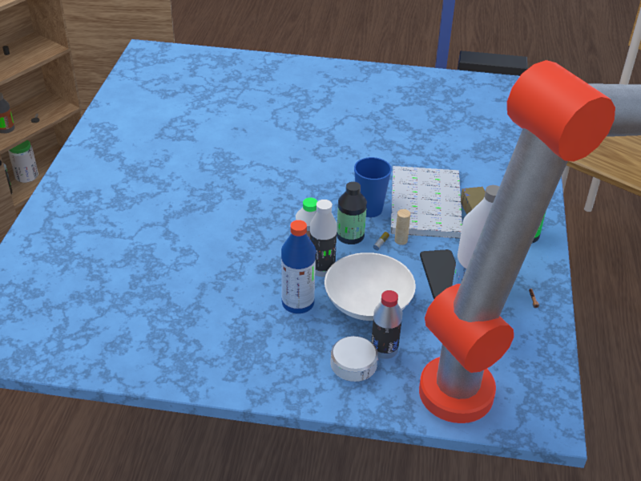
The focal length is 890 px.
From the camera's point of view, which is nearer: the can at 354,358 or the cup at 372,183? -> can
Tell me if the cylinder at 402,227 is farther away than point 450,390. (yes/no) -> yes
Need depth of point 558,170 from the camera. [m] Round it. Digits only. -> 1.3
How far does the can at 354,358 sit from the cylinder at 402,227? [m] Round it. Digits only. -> 0.4
